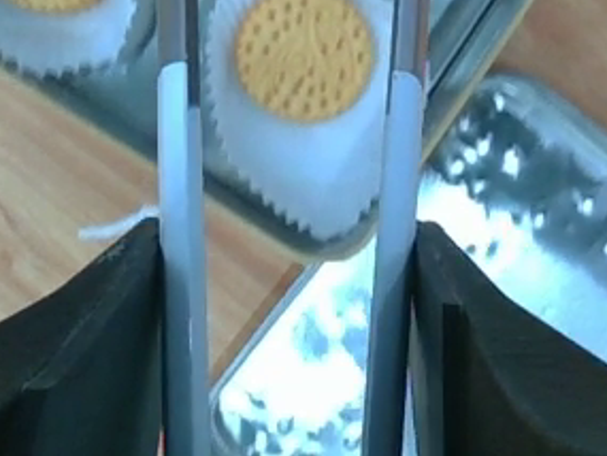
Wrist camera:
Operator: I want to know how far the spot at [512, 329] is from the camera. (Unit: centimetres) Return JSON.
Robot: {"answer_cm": 9.9}
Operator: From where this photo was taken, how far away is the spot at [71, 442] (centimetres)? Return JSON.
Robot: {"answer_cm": 8.4}
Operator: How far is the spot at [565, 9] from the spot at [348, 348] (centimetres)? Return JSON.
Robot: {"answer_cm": 15.1}
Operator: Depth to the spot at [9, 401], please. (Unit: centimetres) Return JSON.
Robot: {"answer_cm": 7.7}
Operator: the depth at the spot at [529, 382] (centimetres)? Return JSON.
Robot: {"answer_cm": 8.3}
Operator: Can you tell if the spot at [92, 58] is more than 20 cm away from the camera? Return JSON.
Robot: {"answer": true}
